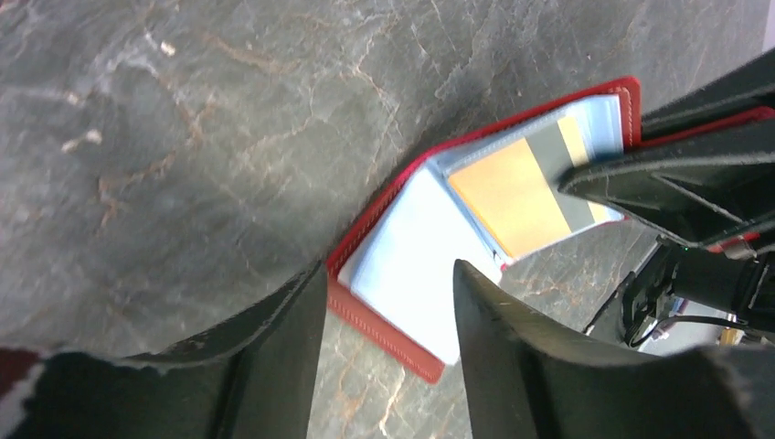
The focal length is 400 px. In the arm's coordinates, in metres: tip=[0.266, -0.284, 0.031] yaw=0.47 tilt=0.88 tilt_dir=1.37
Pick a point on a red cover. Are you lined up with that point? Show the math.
Red cover: pixel (345, 305)
Going straight down, the gripper lands at: (361, 257)
Error right in the picture ≈ -0.006 m
Error up in the picture ≈ -0.021 m
Picture right, in the arm's axes = (cos(yaw), sin(yaw)) = (cos(0.47), sin(0.47)) = (0.892, 0.453)
Picture up, in the arm's axes = (-sin(yaw), cos(yaw)) = (-0.453, 0.892)
Move = error right · picture right + error up · picture up = -0.006 · (0.892, 0.453) + (-0.021) · (-0.453, 0.892) = (0.004, -0.021) m
Goal = tip + move = (0.266, -0.284) + (0.004, -0.021) = (0.270, -0.305) m
Length of the move = √(0.004² + (-0.021)²) = 0.021 m
Lined up (within 0.02 m)? 0.021 ≥ 0.02, so no
